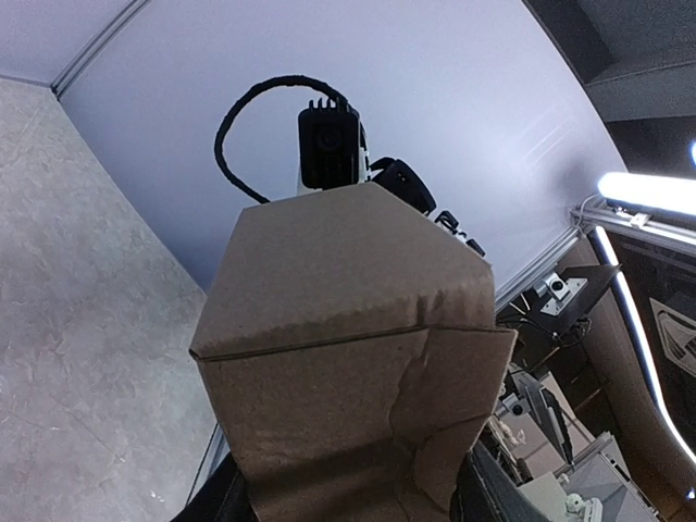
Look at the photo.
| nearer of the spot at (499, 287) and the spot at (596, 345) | spot at (499, 287) |
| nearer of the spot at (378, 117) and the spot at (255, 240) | spot at (255, 240) |
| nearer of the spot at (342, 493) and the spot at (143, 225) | spot at (342, 493) |
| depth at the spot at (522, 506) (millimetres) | 57 |
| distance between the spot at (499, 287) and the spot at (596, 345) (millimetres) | 4898 |
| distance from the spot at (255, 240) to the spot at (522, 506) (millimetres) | 92 |
